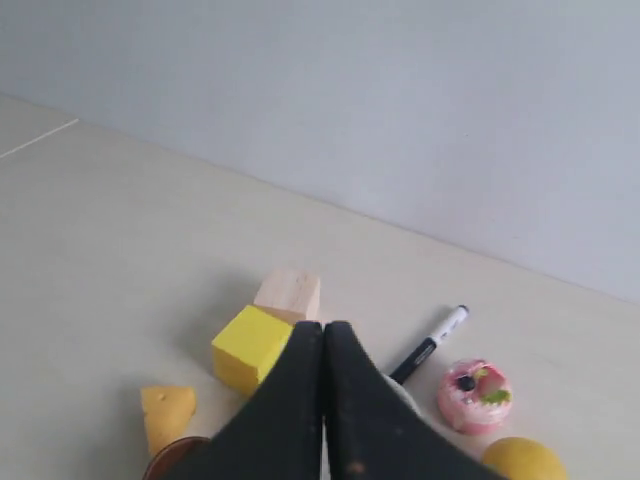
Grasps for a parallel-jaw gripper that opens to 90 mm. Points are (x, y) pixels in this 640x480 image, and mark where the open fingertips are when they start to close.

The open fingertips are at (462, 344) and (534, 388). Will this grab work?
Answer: No

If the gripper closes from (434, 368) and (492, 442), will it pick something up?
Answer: Yes

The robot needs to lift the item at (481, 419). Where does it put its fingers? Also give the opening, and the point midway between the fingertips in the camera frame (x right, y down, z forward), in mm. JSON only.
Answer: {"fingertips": [[431, 377], [520, 417]], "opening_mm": 86, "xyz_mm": [151, 170, 481]}

